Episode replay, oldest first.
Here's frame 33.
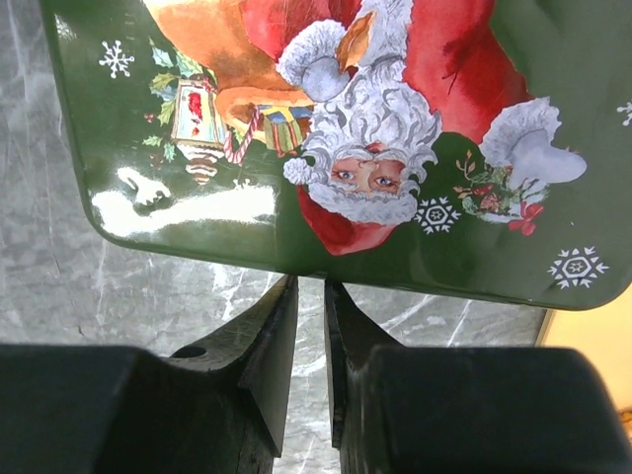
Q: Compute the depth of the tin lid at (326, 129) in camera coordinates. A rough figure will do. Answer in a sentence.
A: It's about 10 cm away.
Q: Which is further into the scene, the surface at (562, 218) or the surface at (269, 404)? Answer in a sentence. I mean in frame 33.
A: The surface at (562, 218) is more distant.
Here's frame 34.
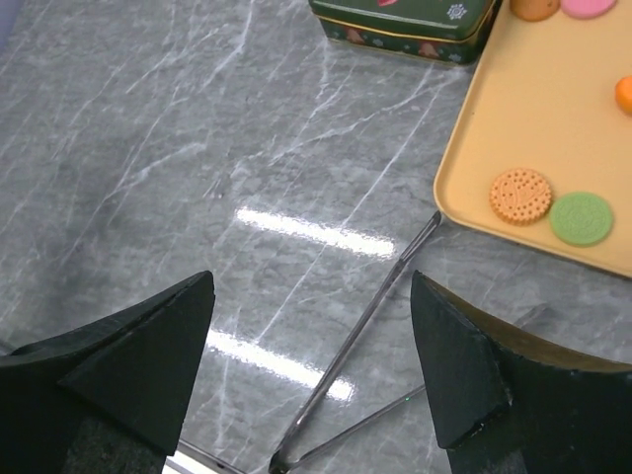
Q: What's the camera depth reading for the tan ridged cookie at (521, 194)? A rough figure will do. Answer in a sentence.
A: That's 33 cm.
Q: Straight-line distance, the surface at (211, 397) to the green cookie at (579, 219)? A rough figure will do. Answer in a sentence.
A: They're about 38 cm apart.
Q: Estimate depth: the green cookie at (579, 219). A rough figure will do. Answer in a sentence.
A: I'd estimate 31 cm.
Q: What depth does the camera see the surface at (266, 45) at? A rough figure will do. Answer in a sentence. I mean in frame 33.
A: It's 9 cm away.
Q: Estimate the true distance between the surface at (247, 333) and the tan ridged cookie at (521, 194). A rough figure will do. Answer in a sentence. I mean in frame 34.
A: They're about 29 cm apart.
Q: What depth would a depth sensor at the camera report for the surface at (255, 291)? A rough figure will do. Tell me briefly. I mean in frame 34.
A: 40 cm, roughly.
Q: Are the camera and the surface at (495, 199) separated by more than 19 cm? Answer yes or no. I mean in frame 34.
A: yes
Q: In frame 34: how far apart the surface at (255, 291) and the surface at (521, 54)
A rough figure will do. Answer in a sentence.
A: I get 35 cm.
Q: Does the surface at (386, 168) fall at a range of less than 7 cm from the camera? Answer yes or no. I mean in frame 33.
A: no
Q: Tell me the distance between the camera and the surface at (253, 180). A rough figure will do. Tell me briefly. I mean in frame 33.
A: About 11 cm from the camera.
